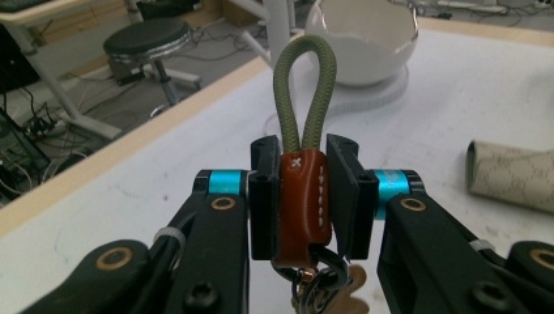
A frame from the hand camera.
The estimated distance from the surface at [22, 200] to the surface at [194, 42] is 224 cm.
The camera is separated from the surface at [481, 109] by 33 cm.
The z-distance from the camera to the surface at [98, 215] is 27 cm.
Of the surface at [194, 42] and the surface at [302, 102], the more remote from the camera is the surface at [194, 42].
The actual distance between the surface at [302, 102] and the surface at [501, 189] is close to 21 cm.
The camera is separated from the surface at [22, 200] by 30 cm.
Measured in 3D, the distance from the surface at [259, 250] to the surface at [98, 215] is 25 cm.
